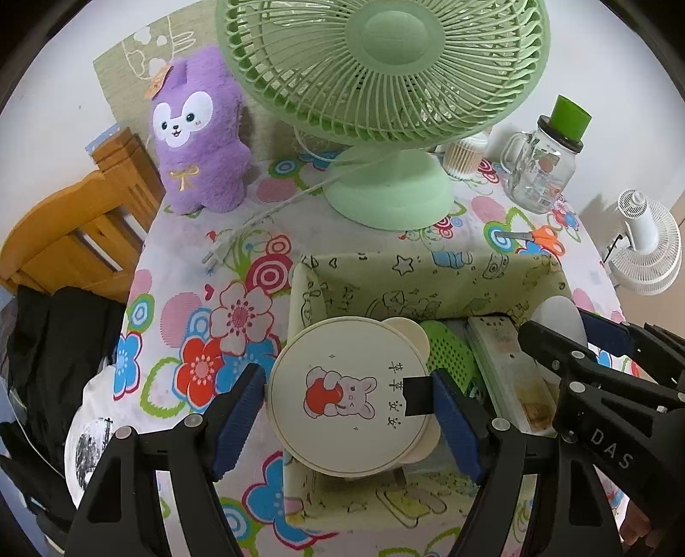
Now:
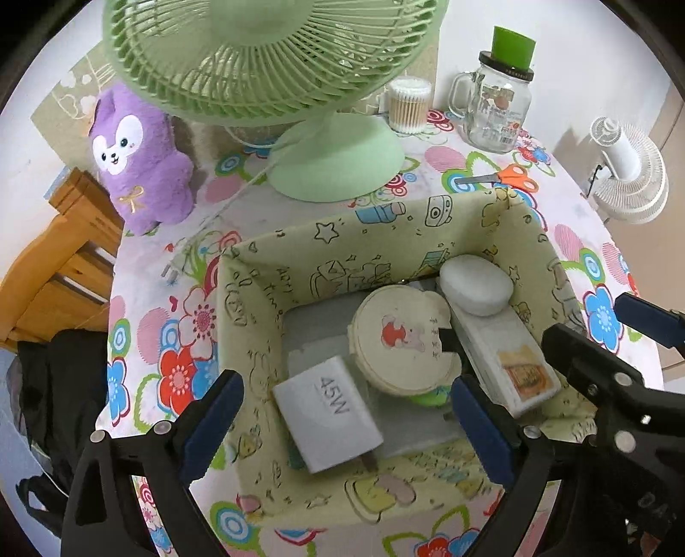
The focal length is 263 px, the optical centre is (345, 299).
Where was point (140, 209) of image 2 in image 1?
[189, 188]
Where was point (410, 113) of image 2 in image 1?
[465, 159]
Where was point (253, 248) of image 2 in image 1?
[333, 264]
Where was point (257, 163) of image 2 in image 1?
[314, 173]
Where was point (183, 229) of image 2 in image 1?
[228, 220]
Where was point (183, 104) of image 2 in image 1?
[278, 100]
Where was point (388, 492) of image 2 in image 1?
[420, 502]
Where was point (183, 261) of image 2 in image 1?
[225, 252]
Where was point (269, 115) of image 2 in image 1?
[356, 135]
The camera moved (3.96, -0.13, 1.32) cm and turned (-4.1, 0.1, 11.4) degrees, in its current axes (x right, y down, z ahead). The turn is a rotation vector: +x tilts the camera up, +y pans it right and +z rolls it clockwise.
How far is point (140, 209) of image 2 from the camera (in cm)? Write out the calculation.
Same point in image 1: (189, 188)
Lens distortion: too large to triangulate
Estimated depth ≈ 24.2 cm
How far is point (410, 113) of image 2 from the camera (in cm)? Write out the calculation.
Same point in image 1: (465, 159)
Lens distortion: too large to triangulate
Estimated depth ≈ 27.9 cm
